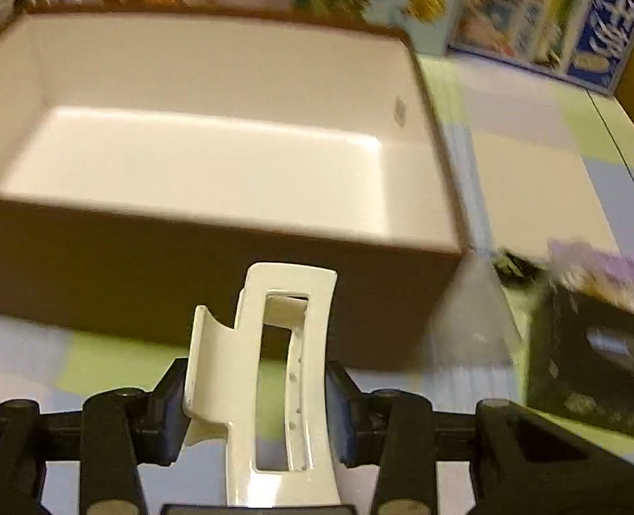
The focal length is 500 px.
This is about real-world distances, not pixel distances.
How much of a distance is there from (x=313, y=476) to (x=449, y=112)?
47.6cm

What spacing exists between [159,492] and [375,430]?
183mm

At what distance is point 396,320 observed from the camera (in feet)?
0.837

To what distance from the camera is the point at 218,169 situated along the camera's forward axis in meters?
0.401

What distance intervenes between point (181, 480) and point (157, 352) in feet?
0.270

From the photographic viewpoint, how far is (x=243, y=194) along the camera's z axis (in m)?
0.385

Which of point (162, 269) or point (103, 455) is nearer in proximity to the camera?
point (103, 455)

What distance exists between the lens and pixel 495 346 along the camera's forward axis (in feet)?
1.083

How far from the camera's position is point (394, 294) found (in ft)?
0.783

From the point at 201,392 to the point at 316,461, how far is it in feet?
0.113

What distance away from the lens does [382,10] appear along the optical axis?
1.813 ft

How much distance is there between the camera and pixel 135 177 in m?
0.381

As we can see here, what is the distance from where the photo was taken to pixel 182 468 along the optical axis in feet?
0.796

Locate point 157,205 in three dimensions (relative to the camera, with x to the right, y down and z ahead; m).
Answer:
(-0.121, -0.040, 0.364)

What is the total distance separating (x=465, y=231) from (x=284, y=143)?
24.5cm

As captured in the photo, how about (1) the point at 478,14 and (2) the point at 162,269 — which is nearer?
(2) the point at 162,269

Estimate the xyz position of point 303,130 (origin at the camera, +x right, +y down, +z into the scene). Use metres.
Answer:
(-0.012, -0.118, 0.449)

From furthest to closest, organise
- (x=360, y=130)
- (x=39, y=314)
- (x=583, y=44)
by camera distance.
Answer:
1. (x=583, y=44)
2. (x=360, y=130)
3. (x=39, y=314)

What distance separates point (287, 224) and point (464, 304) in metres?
0.145

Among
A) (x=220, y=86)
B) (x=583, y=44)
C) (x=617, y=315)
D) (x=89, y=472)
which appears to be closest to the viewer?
(x=89, y=472)

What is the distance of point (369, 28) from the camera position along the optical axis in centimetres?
37.1

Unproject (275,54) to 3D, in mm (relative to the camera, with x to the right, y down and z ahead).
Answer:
(-32, -170, 391)

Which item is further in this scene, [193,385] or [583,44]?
[583,44]
